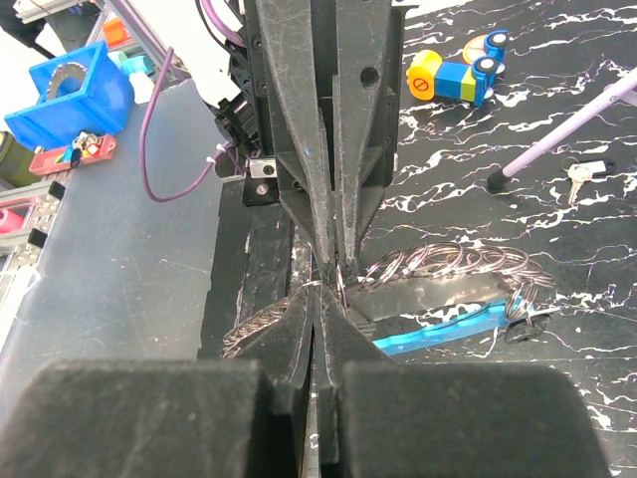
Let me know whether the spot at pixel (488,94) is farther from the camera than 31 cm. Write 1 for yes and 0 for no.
1
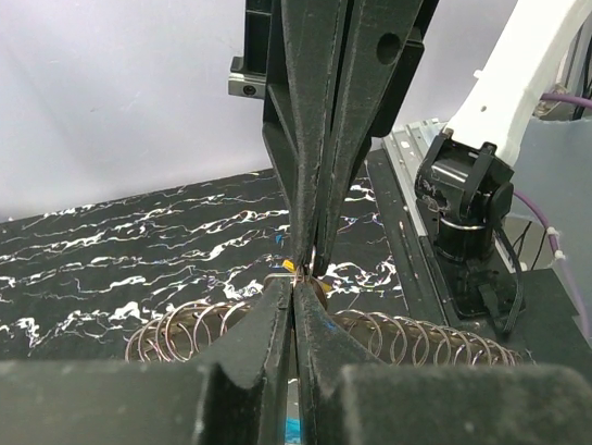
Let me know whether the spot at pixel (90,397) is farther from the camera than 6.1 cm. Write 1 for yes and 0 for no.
0
